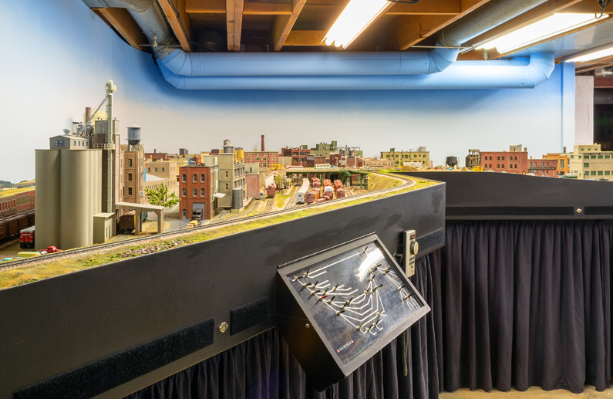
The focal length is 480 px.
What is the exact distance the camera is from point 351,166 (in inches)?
175

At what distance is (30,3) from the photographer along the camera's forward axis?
3.38 metres

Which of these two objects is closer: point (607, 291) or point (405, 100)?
point (607, 291)

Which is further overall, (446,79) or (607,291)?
(446,79)

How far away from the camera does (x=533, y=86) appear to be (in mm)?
7101

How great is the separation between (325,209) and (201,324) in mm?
489

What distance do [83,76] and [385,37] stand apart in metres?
4.00

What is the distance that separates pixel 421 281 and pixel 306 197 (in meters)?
0.61

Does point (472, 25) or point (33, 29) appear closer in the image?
point (33, 29)

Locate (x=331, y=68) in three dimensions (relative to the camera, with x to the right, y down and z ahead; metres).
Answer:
(0.33, -1.73, 6.32)

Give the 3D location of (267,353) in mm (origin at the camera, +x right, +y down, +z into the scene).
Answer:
(-88, 355, 1093)

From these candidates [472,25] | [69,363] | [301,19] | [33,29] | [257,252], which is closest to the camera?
[69,363]

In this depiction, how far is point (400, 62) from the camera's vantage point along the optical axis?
6.34 meters

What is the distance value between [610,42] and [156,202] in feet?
23.6

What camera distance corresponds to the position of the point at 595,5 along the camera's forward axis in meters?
4.41

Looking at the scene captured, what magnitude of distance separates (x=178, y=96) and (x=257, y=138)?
132 cm

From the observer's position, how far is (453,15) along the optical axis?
4.53 m

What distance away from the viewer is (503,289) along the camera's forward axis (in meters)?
2.75

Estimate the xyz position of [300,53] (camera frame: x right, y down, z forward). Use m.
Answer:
(-0.08, -1.92, 6.34)

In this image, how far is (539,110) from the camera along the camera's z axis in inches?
312

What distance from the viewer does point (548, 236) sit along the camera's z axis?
275cm

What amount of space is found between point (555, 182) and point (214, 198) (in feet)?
6.53

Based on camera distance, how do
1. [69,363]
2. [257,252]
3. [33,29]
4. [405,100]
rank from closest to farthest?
[69,363] < [257,252] < [33,29] < [405,100]
